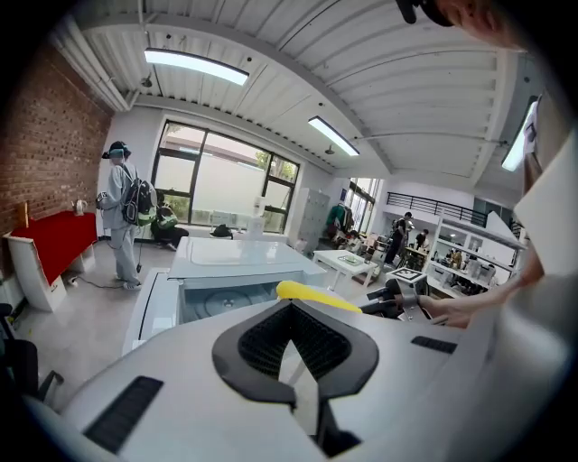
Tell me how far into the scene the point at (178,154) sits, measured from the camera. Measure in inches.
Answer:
85.3 inches
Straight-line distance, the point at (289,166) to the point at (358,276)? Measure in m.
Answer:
3.492 metres
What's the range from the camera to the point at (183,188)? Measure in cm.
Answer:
242.9 centimetres
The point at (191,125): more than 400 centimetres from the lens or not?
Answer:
No
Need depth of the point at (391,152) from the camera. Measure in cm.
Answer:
220.6 centimetres
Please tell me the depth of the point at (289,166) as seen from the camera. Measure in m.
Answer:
3.698 metres
